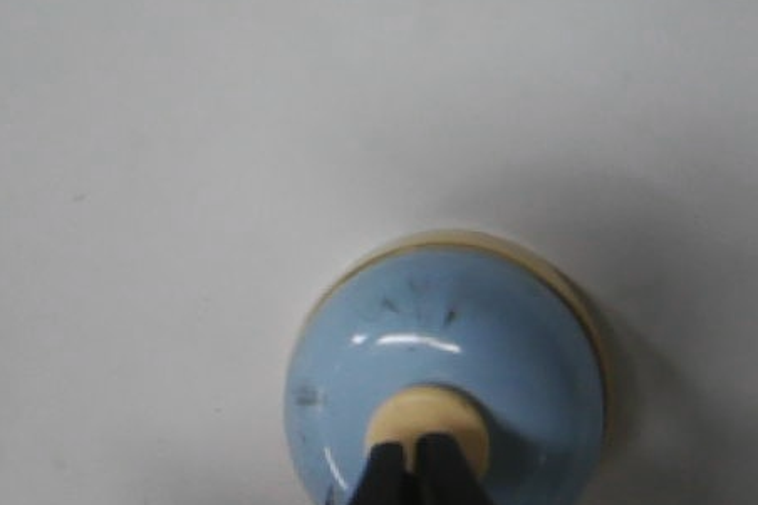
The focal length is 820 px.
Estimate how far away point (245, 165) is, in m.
0.171
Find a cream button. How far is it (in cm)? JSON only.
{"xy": [426, 418], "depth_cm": 12.6}
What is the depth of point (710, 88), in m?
0.158
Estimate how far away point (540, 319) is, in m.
0.139
